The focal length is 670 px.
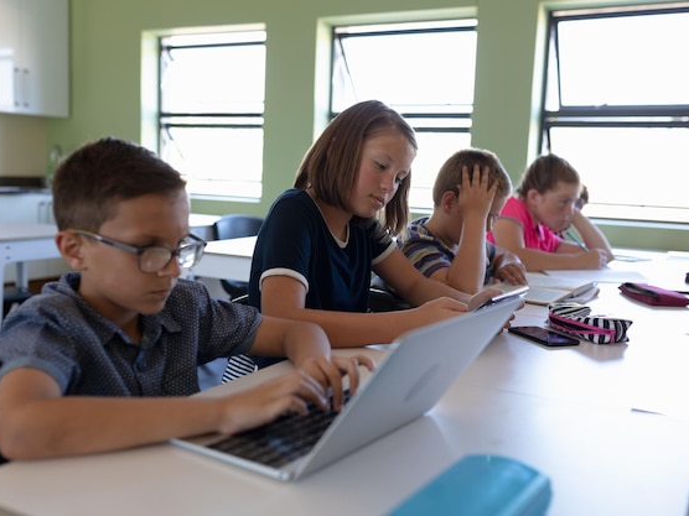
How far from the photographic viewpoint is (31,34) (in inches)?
209

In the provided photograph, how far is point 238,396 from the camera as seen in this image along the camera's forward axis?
2.46ft

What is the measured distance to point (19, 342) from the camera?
77 centimetres

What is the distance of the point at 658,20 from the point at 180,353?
383 cm

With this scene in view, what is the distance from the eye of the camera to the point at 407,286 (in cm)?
169

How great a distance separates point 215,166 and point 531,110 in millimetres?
2581

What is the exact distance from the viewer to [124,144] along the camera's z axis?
0.98 metres

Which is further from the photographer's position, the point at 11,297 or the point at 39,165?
the point at 39,165

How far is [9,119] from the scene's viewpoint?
556 cm

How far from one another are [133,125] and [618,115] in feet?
11.8

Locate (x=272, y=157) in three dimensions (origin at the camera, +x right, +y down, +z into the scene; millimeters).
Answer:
(-520, -720, 4807)

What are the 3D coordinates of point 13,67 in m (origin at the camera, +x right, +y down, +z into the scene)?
(-2.56, -1.48, 5.20)

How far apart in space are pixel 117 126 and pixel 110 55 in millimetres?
576

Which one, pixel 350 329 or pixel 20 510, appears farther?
pixel 350 329

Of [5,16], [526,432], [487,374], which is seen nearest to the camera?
[526,432]

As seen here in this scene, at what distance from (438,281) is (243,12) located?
3722mm

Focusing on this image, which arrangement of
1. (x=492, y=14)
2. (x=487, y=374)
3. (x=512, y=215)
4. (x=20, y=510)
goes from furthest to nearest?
(x=492, y=14) > (x=512, y=215) > (x=487, y=374) > (x=20, y=510)

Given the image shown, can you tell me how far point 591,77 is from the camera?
13.4 ft

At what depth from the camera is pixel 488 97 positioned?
4065mm

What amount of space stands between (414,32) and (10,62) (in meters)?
3.12

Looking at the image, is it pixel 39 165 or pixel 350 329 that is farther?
pixel 39 165

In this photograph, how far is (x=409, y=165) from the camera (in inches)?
58.7

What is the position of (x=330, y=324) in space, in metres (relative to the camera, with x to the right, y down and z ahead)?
(-0.03, 0.12, 1.22)
